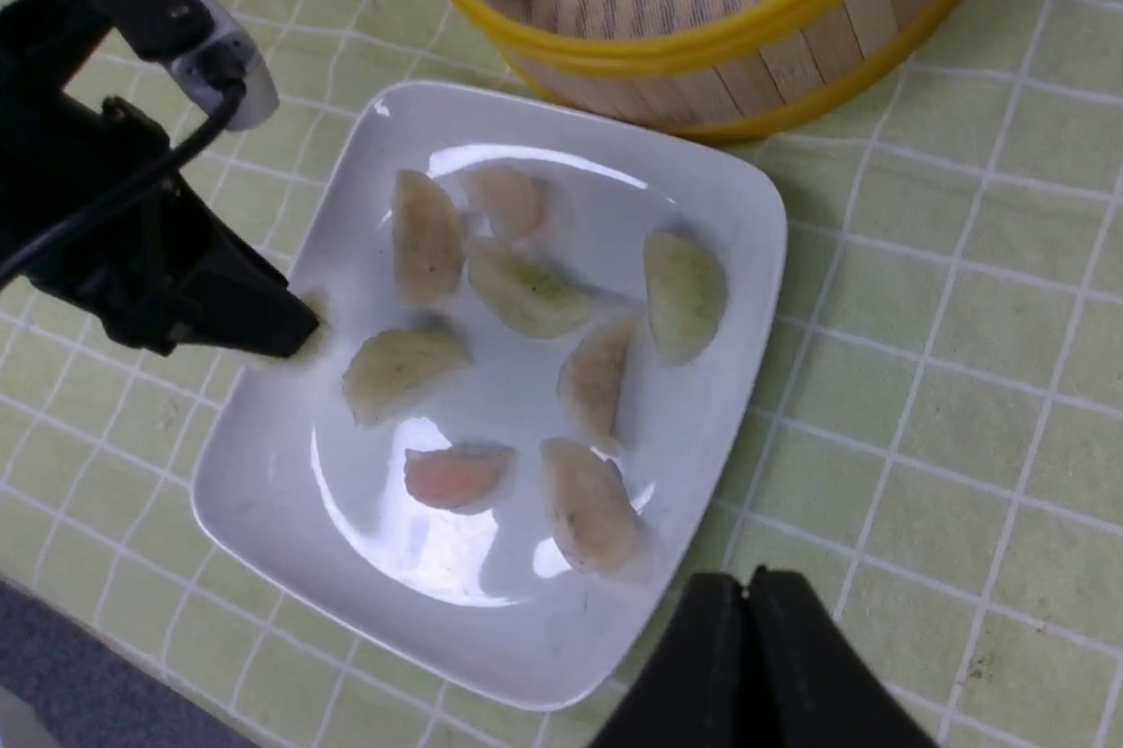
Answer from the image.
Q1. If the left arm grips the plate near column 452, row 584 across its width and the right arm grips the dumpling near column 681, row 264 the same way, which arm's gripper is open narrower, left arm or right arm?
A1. right arm

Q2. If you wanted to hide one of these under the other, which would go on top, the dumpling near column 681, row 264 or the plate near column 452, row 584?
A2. the plate

